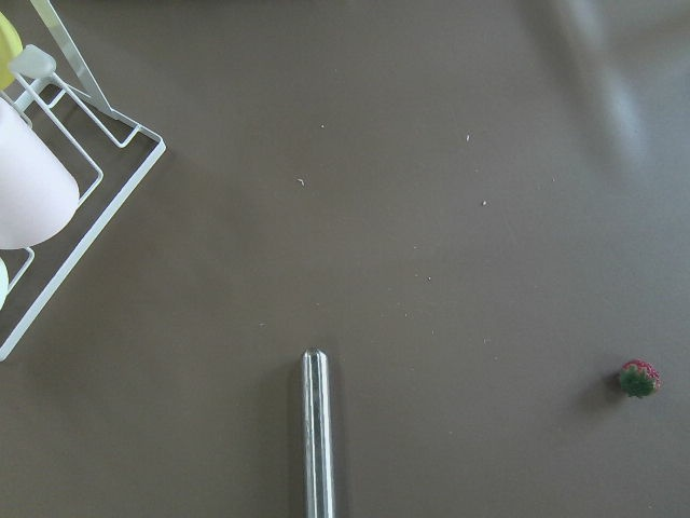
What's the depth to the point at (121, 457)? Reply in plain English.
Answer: That's 0.384 metres.
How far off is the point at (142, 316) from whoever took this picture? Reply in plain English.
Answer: Looks like 0.417 metres.
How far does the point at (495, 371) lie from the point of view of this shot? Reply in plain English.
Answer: 0.441 metres from the camera.
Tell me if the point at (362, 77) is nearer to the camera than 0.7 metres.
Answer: Yes
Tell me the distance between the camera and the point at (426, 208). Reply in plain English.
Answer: 0.479 metres or so.
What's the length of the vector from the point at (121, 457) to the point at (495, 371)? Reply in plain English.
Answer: Around 0.314 metres, point to point.
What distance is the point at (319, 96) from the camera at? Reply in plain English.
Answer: Depth: 0.500 metres.
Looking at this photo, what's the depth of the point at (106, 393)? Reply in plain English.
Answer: I'd say 0.396 metres.
